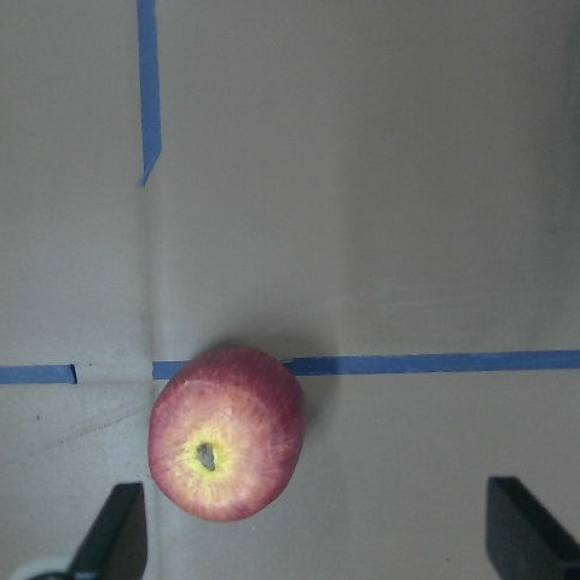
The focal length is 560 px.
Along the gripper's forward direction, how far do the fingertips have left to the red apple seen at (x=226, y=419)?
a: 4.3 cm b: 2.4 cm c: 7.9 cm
c

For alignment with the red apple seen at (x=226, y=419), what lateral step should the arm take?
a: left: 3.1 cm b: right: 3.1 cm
a

